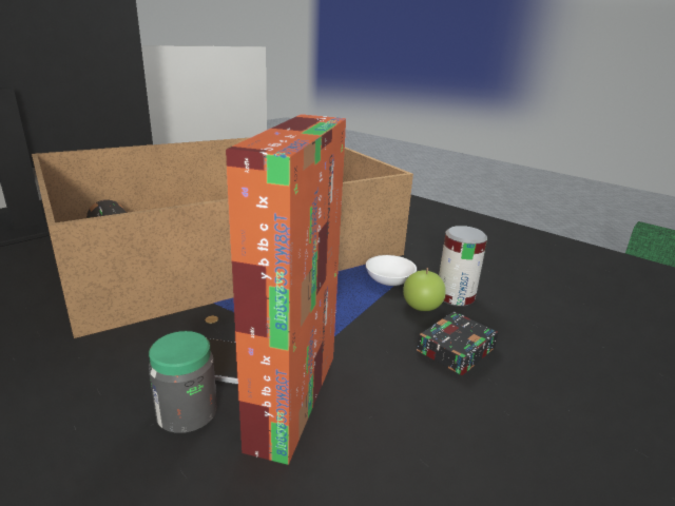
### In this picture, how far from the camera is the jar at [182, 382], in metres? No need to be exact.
~0.49 m.

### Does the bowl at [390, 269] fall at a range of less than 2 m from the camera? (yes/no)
Yes.

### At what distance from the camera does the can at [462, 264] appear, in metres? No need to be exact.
~0.76 m.

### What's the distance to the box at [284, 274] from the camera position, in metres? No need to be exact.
~0.40 m.

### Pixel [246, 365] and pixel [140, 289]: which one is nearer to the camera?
Pixel [246, 365].

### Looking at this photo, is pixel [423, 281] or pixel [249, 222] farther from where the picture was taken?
Pixel [423, 281].

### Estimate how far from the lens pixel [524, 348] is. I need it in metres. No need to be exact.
~0.69 m.

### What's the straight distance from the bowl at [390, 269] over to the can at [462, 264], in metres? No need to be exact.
~0.17 m.

